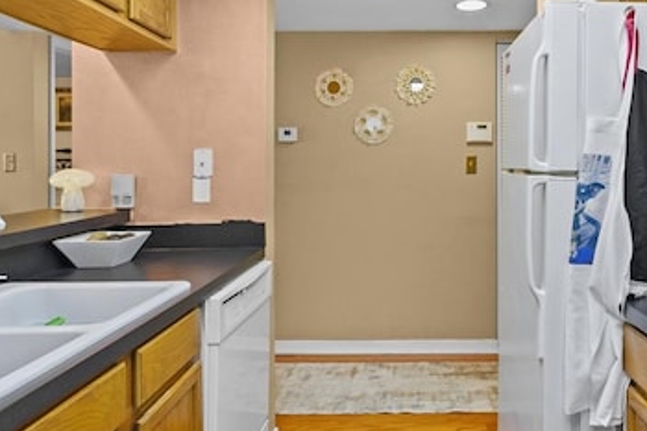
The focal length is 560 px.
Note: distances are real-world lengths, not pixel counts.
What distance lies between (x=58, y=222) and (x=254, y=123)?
2.76ft

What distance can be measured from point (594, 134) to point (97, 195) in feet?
7.06

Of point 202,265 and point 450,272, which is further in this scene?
point 450,272

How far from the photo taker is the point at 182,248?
2.64 metres

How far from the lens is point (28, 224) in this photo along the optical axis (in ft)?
7.44

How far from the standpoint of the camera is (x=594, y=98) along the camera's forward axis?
1518mm

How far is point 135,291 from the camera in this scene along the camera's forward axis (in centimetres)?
190

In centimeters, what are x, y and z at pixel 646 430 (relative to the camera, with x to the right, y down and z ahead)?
(84, 56, 142)

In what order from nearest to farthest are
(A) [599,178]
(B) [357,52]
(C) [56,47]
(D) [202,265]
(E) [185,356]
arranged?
(A) [599,178] < (E) [185,356] < (D) [202,265] < (C) [56,47] < (B) [357,52]

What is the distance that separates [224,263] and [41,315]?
0.60 meters

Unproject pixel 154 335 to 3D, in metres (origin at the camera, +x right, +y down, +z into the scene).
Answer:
(-0.42, 0.30, 1.60)

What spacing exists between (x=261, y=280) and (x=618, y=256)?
1.44 meters

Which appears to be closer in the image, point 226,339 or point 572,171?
point 572,171

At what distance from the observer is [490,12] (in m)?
3.14

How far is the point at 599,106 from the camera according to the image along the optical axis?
152 cm

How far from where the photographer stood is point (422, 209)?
3.82 metres

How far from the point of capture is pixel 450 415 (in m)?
2.97

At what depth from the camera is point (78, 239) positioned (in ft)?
7.35

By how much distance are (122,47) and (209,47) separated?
14.1 inches

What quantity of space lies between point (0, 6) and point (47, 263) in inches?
35.3

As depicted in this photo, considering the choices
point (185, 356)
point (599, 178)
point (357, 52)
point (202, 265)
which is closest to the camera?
point (599, 178)

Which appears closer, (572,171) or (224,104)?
(572,171)

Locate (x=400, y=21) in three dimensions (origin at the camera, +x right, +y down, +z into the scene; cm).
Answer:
(49, -123, 343)
